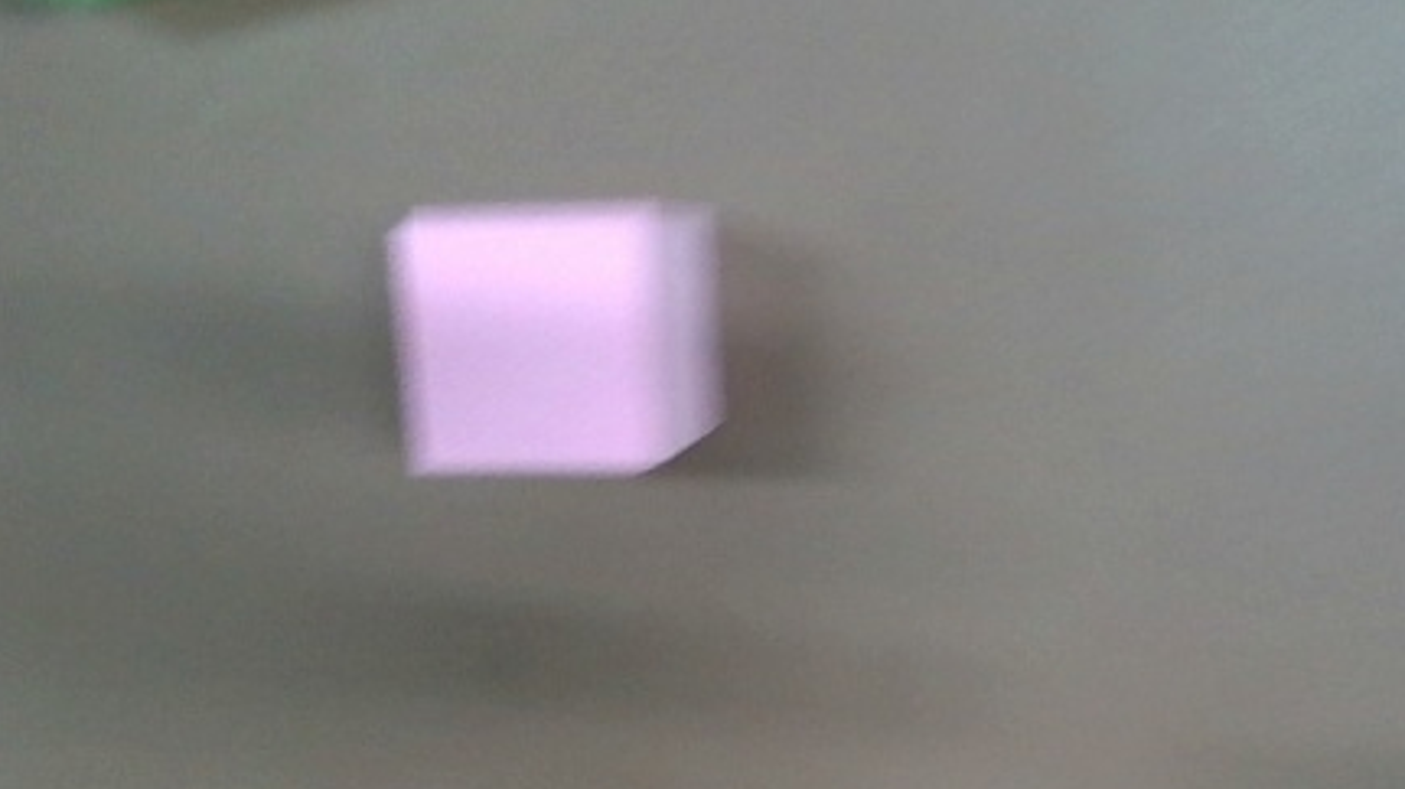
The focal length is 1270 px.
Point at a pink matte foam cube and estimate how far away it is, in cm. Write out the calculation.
Position in the image: (555, 330)
Edge pixels: (551, 205), (558, 472)
Size in the image = √((558 - 551)² + (472 - 205)²) = 267 px
Physical size ≈ 5.7 cm
Depth = focal length × physical size / size in the image = 1270 × 5.7 / 267 = 27.1 cm
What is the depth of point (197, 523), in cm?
37.5
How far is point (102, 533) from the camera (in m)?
0.379
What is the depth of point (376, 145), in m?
0.339
